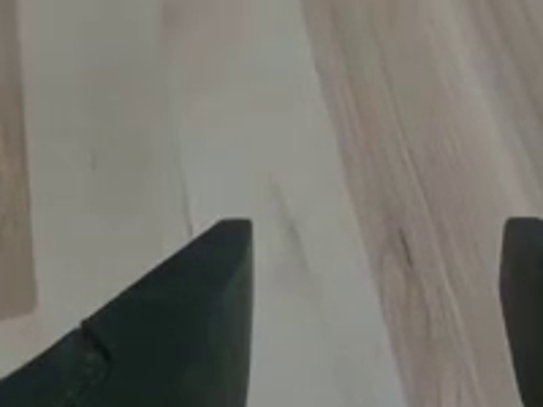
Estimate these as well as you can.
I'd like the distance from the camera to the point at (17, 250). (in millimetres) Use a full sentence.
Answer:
The point at (17, 250) has a depth from the camera of 246 millimetres.
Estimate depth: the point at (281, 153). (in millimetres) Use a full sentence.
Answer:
The range from the camera to the point at (281, 153) is 246 millimetres.
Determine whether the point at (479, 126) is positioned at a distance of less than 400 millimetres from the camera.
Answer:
Yes.
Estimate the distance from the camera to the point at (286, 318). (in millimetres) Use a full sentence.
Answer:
From where the picture was taken, the point at (286, 318) is about 227 millimetres away.
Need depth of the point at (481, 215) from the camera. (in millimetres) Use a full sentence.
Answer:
The scene depth at the point at (481, 215) is 231 millimetres.
